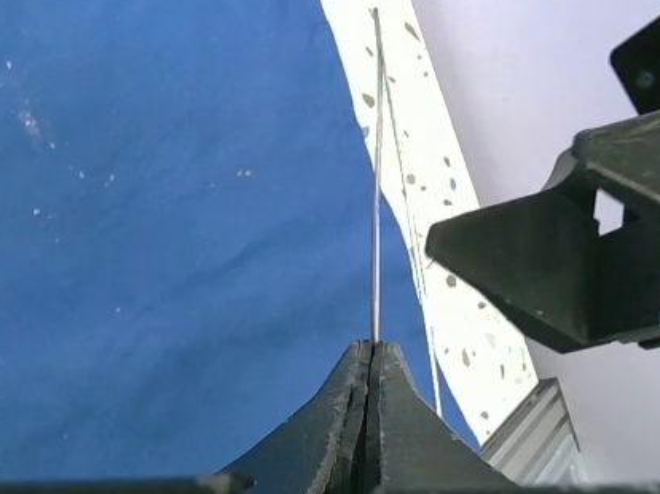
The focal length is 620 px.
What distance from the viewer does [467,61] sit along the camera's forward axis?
726mm

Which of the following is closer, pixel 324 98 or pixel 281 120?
pixel 281 120

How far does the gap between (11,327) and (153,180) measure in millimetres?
125

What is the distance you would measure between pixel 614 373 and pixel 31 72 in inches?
25.88

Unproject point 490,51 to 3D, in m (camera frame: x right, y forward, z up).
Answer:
(0.186, 0.706, 0.228)

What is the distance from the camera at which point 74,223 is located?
37.0 cm

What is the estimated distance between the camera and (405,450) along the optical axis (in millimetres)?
83

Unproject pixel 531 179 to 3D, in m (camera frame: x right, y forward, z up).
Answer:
(0.237, 0.710, 0.080)

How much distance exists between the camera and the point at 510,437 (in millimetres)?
646

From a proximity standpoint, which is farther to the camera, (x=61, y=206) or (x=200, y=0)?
(x=200, y=0)

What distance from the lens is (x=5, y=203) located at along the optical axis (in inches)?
13.69

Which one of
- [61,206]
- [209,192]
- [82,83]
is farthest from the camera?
[209,192]

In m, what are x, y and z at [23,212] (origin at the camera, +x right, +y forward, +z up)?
(-0.162, 0.352, 0.018)

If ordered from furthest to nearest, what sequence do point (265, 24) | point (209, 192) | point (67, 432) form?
point (265, 24) → point (209, 192) → point (67, 432)

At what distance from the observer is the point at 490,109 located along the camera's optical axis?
2.369 feet

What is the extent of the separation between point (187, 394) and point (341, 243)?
0.186 metres

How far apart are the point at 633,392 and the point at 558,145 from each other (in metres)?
0.306

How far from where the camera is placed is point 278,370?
445 mm

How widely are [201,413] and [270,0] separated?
339 millimetres

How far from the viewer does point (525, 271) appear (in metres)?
0.228

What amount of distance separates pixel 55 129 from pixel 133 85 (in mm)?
65

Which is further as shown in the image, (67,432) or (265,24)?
(265,24)

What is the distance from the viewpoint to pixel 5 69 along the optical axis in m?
0.365
